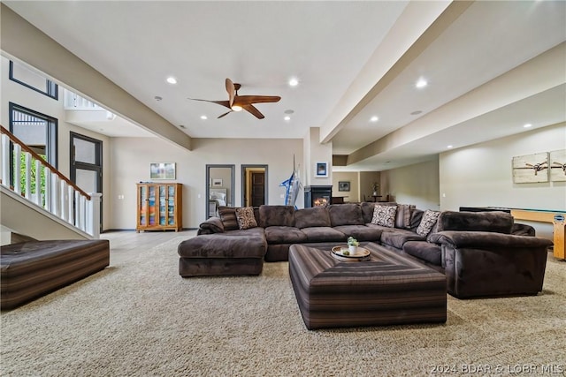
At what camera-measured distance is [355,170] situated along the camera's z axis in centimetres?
1187

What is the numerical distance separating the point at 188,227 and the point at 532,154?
8.51 metres

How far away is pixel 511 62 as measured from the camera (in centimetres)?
270

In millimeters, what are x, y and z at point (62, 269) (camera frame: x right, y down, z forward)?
(-2513, 927, 2377)

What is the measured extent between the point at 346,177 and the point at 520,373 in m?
12.0

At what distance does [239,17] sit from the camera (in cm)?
206

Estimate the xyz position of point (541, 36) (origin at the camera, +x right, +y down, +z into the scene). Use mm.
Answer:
(2779, -1634, 2242)

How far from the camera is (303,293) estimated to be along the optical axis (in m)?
1.70

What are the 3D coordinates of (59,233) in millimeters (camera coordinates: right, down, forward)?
(-3743, 756, 3498)

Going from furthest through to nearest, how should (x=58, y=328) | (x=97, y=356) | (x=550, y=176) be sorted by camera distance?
(x=550, y=176), (x=58, y=328), (x=97, y=356)

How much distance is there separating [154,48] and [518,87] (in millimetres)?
4767

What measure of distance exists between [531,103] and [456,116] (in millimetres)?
947

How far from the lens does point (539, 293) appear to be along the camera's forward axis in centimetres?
222

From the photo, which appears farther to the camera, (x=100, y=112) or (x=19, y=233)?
(x=100, y=112)

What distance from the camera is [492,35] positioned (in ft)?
7.18

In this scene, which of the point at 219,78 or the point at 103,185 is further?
the point at 103,185

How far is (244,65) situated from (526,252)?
12.8ft

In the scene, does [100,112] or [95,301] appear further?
[100,112]

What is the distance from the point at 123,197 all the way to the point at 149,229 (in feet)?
4.40

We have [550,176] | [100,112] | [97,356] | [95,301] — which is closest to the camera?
[97,356]

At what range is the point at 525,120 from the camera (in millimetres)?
3664

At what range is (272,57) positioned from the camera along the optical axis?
8.75 ft

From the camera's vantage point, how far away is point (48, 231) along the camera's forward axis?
335cm
